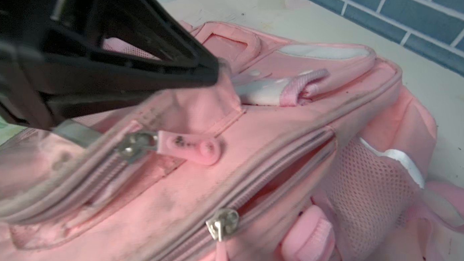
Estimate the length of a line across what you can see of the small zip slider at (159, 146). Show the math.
Physical size ≈ 4.3 cm
Opposite edges: (117, 146), (220, 148)
Size in pixels = √((220 − 117)² + (148 − 146)²) = 103 px
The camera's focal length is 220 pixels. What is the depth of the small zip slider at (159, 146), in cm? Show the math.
Distance from the camera = focal length × physical size ÷ size in pixels = 220 × 4.3 ÷ 103 = 9.2 cm
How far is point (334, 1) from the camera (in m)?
0.46
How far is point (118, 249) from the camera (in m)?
0.09
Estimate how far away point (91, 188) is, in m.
0.09
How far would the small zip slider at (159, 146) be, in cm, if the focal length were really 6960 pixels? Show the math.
Distance from the camera = focal length × physical size ÷ size in pixels = 6960 × 4.3 ÷ 103 = 290.6 cm
